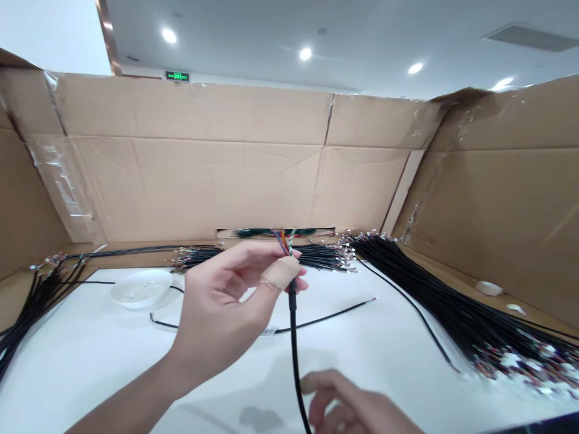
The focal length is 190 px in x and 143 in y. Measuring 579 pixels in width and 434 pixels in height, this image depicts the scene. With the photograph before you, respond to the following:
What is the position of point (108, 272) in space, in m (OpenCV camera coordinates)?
(-0.479, 0.198, 0.454)

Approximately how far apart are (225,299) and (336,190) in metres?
0.682

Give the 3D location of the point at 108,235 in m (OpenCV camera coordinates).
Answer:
(-0.625, 0.086, 0.592)

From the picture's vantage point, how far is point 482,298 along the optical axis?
21.13 inches

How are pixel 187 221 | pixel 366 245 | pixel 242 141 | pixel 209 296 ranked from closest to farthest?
pixel 209 296, pixel 242 141, pixel 187 221, pixel 366 245

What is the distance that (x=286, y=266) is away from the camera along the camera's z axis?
0.440 feet

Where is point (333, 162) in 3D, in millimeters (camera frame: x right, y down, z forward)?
(141, -246, 677)

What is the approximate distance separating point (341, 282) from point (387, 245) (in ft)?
0.896

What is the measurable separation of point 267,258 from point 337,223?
69.8 centimetres

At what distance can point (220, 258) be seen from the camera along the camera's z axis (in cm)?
12.5

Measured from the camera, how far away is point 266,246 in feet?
0.458

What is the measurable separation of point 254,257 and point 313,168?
0.581 metres

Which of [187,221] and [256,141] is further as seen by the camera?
[187,221]

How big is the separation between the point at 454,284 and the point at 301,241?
0.442 meters

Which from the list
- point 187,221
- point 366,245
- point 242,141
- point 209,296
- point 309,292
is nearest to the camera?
point 209,296

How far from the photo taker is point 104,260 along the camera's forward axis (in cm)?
51.6

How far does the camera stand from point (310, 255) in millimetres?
637

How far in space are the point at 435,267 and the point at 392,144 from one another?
539 mm

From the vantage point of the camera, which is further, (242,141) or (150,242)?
(150,242)

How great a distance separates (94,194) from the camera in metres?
0.518

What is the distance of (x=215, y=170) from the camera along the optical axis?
0.574 metres

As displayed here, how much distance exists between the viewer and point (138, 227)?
23.60 inches

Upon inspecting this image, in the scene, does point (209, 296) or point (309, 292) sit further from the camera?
point (309, 292)
